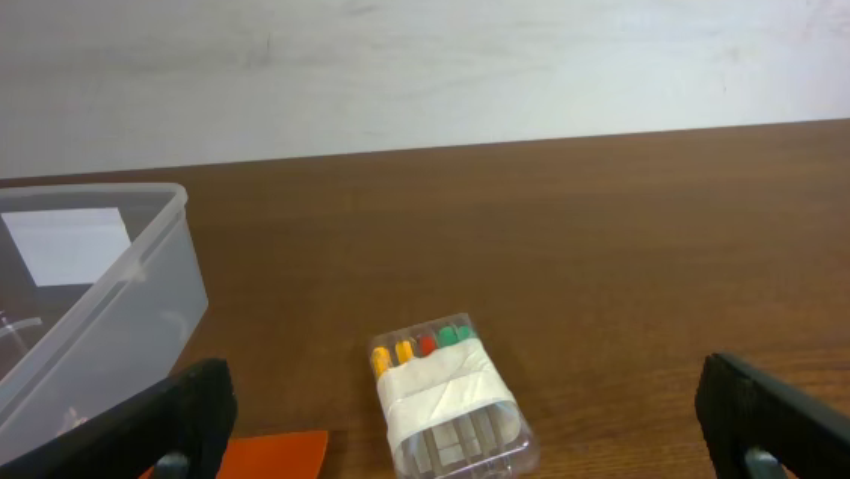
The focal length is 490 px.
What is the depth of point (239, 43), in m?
0.548
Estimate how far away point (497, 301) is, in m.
0.366
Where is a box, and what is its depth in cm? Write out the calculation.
Position in the image: (459, 434)
Edge pixels: (387, 421), (507, 389)
Apparent size = sqrt((507 - 387)^2 + (421 - 389)^2) = 124 px
Actual size ≈ 6.3 cm
Distance from the camera = focal length * actual size / apparent size = 490 * 6.3 / 124 = 24.9 cm
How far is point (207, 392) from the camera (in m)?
0.086
